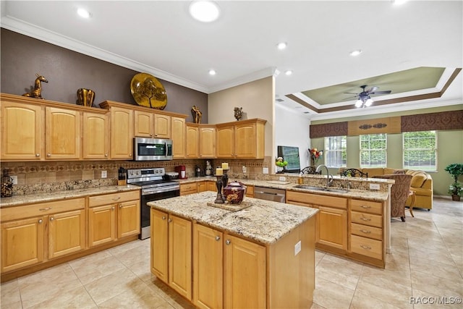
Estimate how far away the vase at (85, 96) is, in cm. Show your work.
Edge pixels: (76, 96), (95, 96)
Actual size ≈ 28.2 cm
Apparent size = 95 - 76 = 19 px
Focal length ≈ 200 px
Distance = focal length · actual size / apparent size = 200 · 28.2 / 19 = 296.8 cm
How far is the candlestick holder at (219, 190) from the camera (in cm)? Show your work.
Edge pixels: (219, 175), (219, 203)
Actual size ≈ 30.1 cm
Apparent size = 203 - 175 = 28 px
Distance = focal length · actual size / apparent size = 200 · 30.1 / 28 = 215.0 cm
